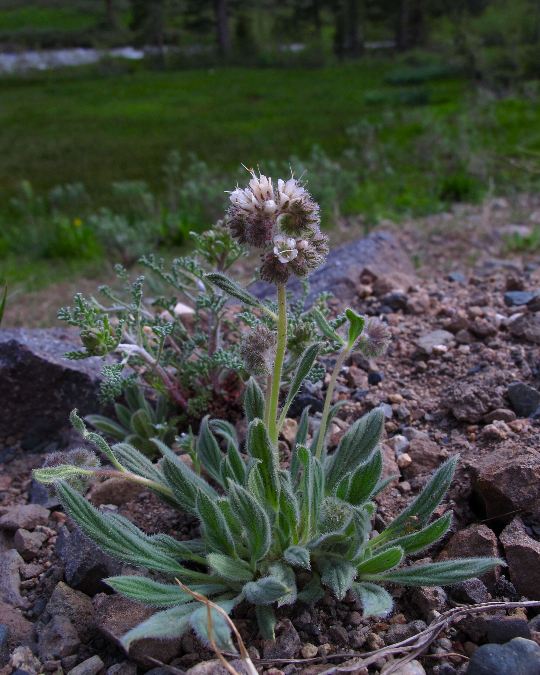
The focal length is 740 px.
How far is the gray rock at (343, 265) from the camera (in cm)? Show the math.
Endpoints: (249, 289), (411, 261)
Actual size ≈ 13.3 cm
Size in pixels = √((411 − 249)² + (289 − 261)²) = 164 px
Depth = focal length × actual size ÷ size in pixels = 740 × 13.3 ÷ 164 = 60.0 cm
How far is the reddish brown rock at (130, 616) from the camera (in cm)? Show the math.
Endpoints: (104, 598), (170, 660)
Actual size ≈ 3.6 cm
Size in pixels = √((170 − 104)² + (660 − 598)²) = 91 px
Depth = focal length × actual size ÷ size in pixels = 740 × 3.6 ÷ 91 = 29.3 cm
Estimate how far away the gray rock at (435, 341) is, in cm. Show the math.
Endpoints: (420, 349), (450, 332)
Actual size ≈ 2.2 cm
Size in pixels = √((450 − 420)² + (349 − 332)²) = 34 px
Depth = focal length × actual size ÷ size in pixels = 740 × 2.2 ÷ 34 = 47.9 cm
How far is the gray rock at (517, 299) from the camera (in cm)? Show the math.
Endpoints: (504, 299), (535, 296)
Actual size ≈ 2.2 cm
Size in pixels = √((535 − 504)² + (299 − 296)²) = 31 px
Depth = focal length × actual size ÷ size in pixels = 740 × 2.2 ÷ 31 = 52.5 cm
